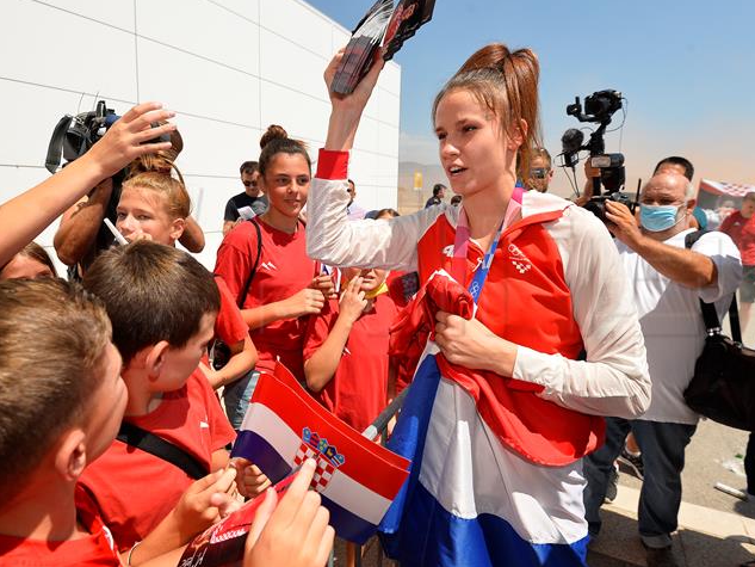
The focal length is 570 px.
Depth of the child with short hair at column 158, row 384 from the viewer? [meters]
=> It's roughly 1.000 meters from the lens.
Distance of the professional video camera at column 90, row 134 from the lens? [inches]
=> Looks like 63.2 inches.
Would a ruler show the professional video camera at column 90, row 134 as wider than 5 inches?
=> yes
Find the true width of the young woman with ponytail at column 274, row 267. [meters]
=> Probably around 0.362 meters.
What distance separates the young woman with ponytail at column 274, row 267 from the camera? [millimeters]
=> That's 1810 millimeters.
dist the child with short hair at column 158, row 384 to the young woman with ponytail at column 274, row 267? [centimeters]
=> Straight line: 83.6 centimeters.
